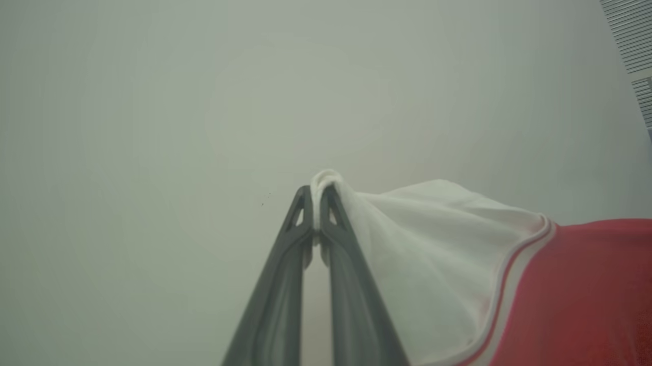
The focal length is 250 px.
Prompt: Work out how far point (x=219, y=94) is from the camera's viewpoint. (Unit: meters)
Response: 0.37 m.

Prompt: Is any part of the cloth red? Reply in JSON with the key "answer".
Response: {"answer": "yes"}

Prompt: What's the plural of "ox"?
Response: Oxen.

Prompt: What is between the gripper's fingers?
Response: The white part of a piece of fabric is between the gripper's fingers.

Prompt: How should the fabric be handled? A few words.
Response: Pinch firmly and lift slowly.

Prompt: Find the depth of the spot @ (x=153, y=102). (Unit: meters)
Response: 0.35 m.

